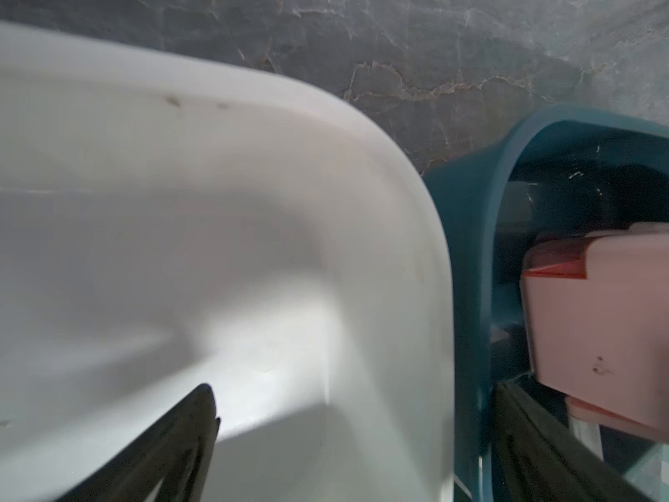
Please tell me the depth of the spot at (606, 44) as seen from the camera.
A: 124.0 centimetres
B: 38.4 centimetres
C: 69.0 centimetres
D: 21.3 centimetres
D: 21.3 centimetres

Need to know how much deeper the spot at (134, 419) is than the spot at (436, 437).
A: 8.8 centimetres
B: 2.1 centimetres
C: 4.3 centimetres
D: 1.0 centimetres
B: 2.1 centimetres

What's the distance from my viewpoint to the spot at (130, 350)?
A: 10.3 centimetres
B: 19.5 centimetres
C: 36.8 centimetres
A: 10.3 centimetres

20 centimetres — is the spot at (167, 193) closer than that to the camera?
A: No
B: Yes
B: Yes

Camera distance of the spot at (83, 242)?
A: 26.3 centimetres
B: 9.5 centimetres
C: 5.7 centimetres
D: 15.8 centimetres
B: 9.5 centimetres

